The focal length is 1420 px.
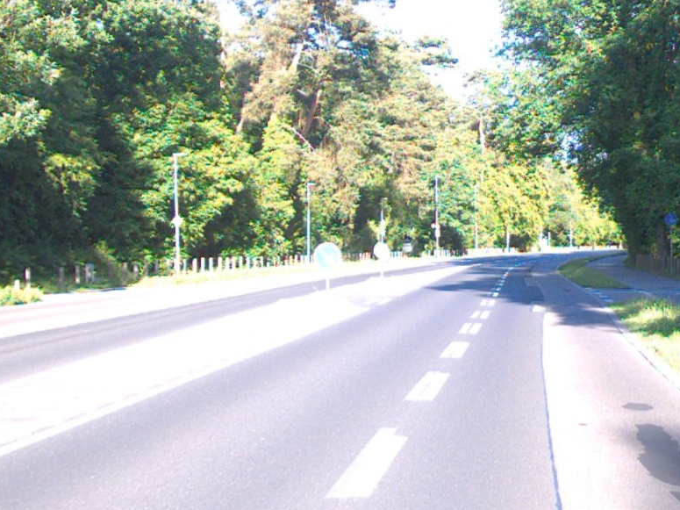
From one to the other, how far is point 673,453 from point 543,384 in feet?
17.4

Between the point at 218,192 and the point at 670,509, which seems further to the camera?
the point at 218,192

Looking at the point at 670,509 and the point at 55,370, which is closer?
the point at 670,509

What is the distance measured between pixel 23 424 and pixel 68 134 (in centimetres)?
4542

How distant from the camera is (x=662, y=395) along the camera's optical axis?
48.5 feet

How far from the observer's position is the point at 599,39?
72075 mm

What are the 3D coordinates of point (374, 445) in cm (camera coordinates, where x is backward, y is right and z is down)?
(-1106, 27, 140)

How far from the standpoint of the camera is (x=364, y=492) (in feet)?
29.3

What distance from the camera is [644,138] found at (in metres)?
74.0

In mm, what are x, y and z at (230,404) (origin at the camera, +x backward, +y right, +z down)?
(-14067, -1047, 1384)

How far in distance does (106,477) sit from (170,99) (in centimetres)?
5988

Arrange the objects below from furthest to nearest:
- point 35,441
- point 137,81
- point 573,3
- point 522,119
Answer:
point 137,81 → point 522,119 → point 573,3 → point 35,441

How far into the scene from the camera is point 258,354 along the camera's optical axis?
807 inches

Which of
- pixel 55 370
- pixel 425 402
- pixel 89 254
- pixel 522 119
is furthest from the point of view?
pixel 522 119

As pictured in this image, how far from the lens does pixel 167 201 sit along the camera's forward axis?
69.8 metres

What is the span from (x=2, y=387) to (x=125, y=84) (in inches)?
2570

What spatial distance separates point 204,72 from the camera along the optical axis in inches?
2837

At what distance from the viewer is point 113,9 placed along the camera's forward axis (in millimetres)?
60124

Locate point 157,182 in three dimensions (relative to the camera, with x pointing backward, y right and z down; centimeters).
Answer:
(-6759, -835, -323)

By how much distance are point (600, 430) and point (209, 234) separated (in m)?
65.4

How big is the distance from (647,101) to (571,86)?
425 centimetres

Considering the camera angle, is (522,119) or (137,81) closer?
(522,119)

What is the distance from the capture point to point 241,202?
263ft
